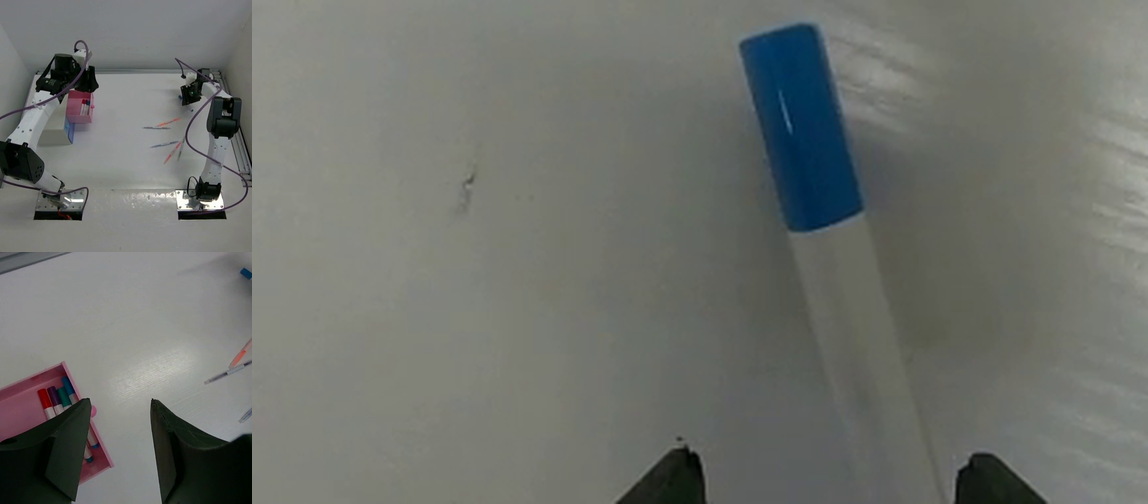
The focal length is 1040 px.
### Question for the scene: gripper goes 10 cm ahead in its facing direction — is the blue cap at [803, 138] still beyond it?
nope

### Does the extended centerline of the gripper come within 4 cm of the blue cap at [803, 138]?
yep

